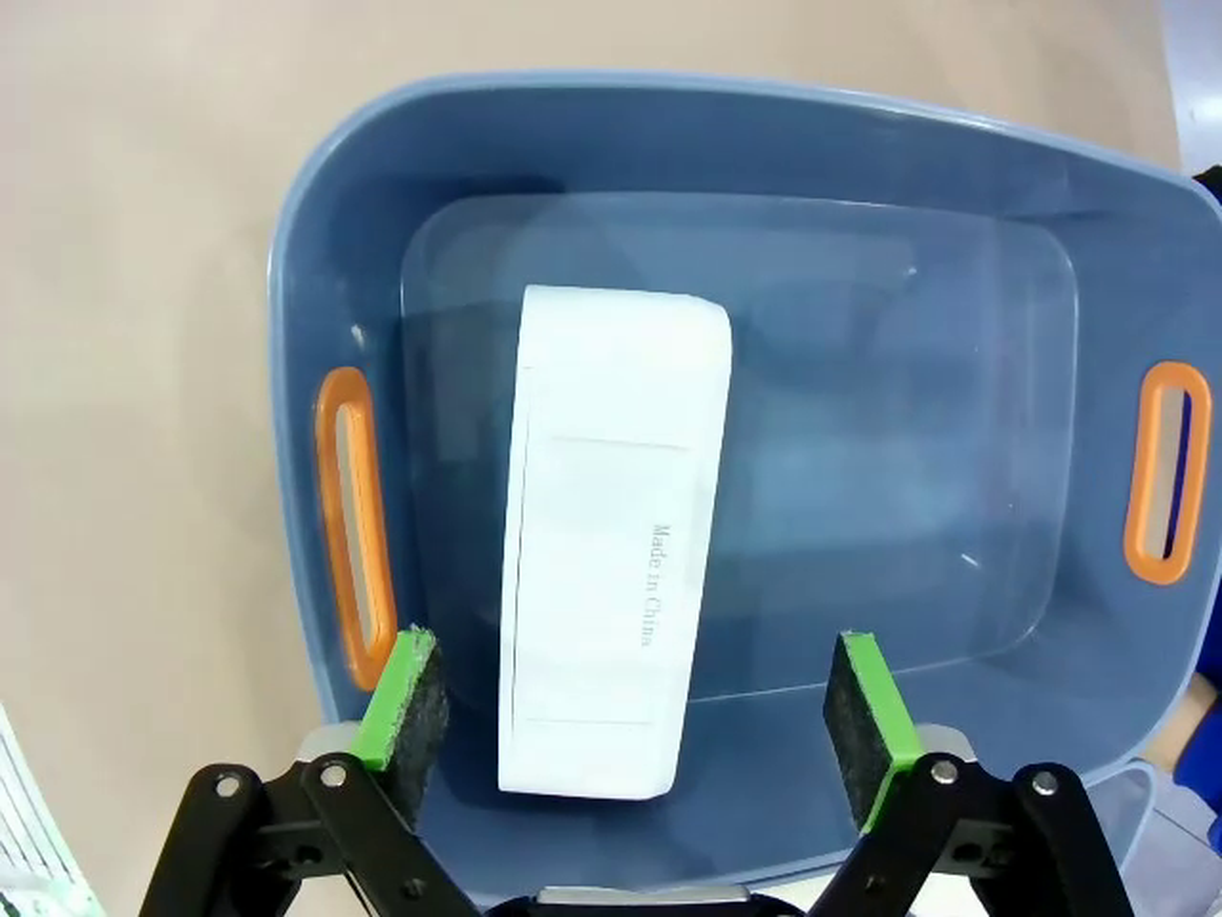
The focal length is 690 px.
Input: The clock: how wide? Roughly is fine.
Output: 5cm.
Input: Please tell me the depth of the basket as seen from the camera. Roughly is fine.
Output: 16cm.
Input: Depth to the clock, please. Roughly is fine.
Output: 15cm.
